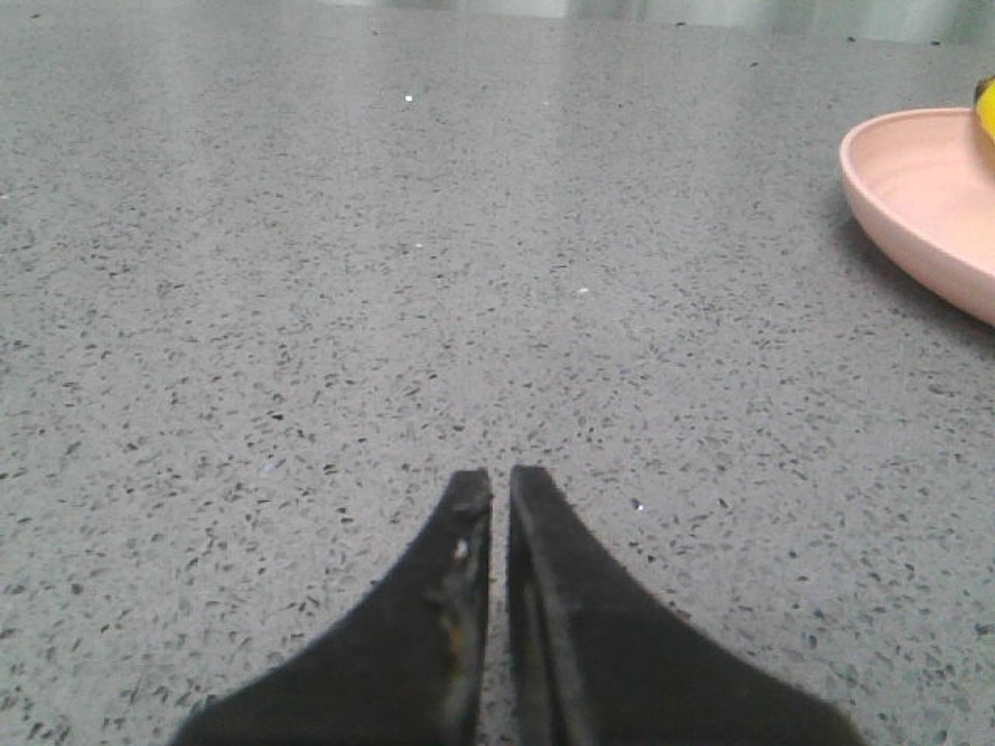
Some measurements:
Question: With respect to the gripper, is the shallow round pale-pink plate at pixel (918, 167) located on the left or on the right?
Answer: Right.

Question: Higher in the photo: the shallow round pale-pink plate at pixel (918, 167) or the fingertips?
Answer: The shallow round pale-pink plate at pixel (918, 167).

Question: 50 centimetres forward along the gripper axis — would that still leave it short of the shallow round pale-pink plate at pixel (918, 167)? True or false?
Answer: False.

